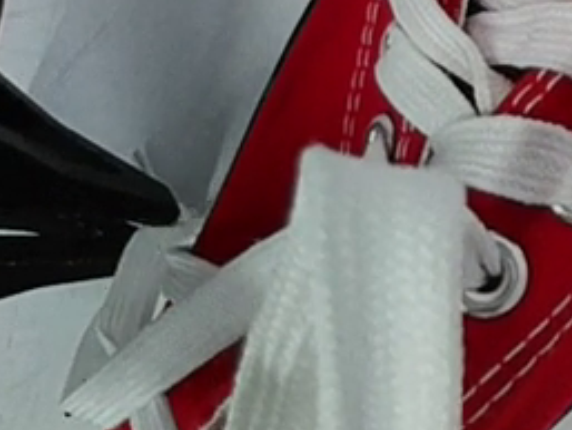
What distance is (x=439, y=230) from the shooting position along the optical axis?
6.5 cm

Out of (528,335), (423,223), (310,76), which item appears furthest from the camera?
(310,76)

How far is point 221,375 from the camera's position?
111 millimetres

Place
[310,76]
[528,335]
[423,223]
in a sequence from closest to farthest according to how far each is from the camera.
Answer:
[423,223]
[528,335]
[310,76]

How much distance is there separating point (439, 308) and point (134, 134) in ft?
0.500

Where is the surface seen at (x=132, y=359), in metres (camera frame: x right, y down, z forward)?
(-0.024, 0.023, 0.118)

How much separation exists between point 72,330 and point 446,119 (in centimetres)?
14.3

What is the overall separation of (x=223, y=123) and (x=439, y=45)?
0.298 feet

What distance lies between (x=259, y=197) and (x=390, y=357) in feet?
0.253

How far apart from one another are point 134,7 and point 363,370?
0.557 ft

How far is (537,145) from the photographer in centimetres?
8.6

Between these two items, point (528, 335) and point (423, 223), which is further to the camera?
point (528, 335)

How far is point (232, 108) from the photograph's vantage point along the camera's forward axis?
0.604 feet

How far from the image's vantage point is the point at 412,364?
6.4 cm

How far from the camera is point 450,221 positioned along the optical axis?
66 millimetres

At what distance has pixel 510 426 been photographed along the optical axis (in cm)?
9.4

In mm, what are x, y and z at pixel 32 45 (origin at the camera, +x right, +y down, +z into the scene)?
(-82, -56, 238)

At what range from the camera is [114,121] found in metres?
0.209

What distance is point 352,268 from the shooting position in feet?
0.213

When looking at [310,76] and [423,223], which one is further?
[310,76]

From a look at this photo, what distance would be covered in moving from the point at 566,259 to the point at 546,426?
2.9 cm

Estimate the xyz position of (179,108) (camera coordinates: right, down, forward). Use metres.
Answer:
(-0.027, -0.028, 0.195)
